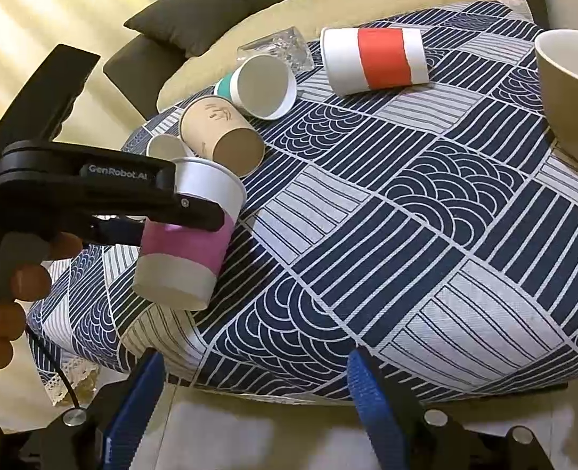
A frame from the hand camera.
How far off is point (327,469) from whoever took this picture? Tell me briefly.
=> Roughly 0.447 meters.
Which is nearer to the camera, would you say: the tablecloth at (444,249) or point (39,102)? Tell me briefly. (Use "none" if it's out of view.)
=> Closer: point (39,102)
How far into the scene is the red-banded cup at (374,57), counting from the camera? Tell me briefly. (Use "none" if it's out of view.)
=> The red-banded cup at (374,57) sits about 0.249 meters away.
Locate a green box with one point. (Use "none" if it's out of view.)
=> none
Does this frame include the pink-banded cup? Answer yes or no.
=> Yes
